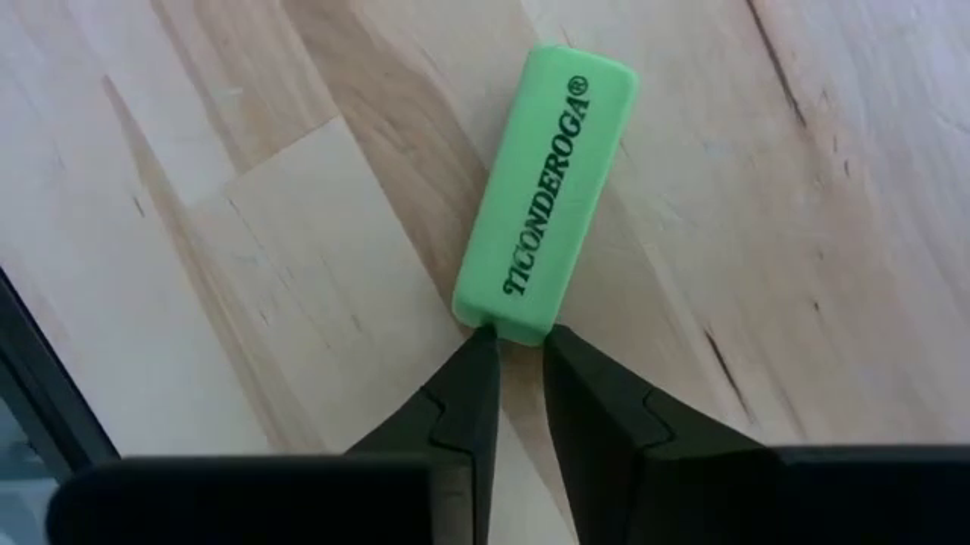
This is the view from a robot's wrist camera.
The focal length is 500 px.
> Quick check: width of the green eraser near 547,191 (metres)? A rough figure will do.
It measures about 0.02m.
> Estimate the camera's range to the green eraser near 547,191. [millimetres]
I'd say 91mm.
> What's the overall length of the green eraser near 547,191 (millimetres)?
close to 55mm
